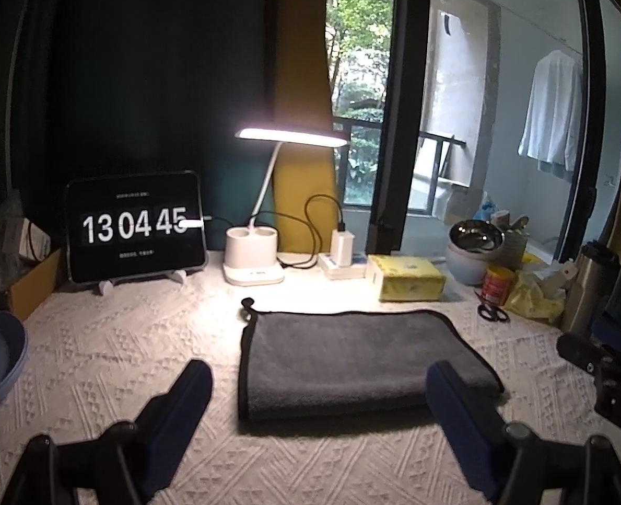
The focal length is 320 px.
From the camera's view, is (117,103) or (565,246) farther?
(565,246)

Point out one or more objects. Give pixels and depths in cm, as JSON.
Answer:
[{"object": "tissue pack", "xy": [410, 278], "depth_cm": 50.7}, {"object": "lamp", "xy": [256, 257], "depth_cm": 56.0}, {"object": "white tablecloth", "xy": [120, 362], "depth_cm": 30.6}]

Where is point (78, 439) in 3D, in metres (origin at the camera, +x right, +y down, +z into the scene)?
(-0.214, 0.163, 0.195)

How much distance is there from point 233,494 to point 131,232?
17.36 inches

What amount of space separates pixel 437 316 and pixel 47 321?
59.0 centimetres

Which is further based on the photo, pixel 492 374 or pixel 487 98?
pixel 487 98

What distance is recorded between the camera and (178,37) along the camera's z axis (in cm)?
44.4

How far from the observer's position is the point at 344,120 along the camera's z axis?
88.17 inches

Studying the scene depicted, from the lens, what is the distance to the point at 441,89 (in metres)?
2.455

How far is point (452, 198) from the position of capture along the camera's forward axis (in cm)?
230.3

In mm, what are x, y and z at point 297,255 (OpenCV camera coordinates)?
(-25, 7, 651)

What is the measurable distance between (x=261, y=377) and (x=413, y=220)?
2.224 metres

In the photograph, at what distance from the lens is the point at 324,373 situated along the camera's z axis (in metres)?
0.324

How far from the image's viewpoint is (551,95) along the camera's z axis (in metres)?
1.381

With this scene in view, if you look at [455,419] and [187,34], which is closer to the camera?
[455,419]

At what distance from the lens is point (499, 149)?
84.44 inches

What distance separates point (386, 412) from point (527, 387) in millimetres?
207

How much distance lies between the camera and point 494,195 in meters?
2.291
